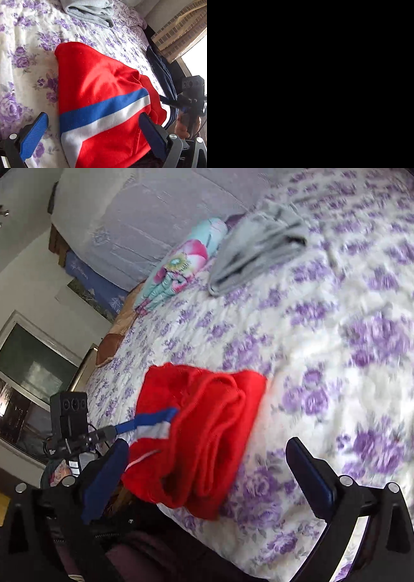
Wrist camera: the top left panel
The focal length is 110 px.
Measured from the camera, pixel column 163, row 57 is 87.0 cm away.
Weighing the folded grey garment at column 88, row 7 against the dark blue garment at column 160, row 69 for camera distance, the nearer is the folded grey garment.
The z-distance from the camera to pixel column 129, row 114 is 15.0 cm.
Between pixel column 52, row 154 and pixel column 104, row 11, the object deeper in the scene is pixel column 104, row 11.
When pixel column 117, row 75 and pixel column 160, row 89 are compared by distance to the camera, the closer is pixel column 117, row 75.
Measured point to point, pixel column 117, row 75 and the dark blue garment at column 160, row 69 are 47.1 cm apart.
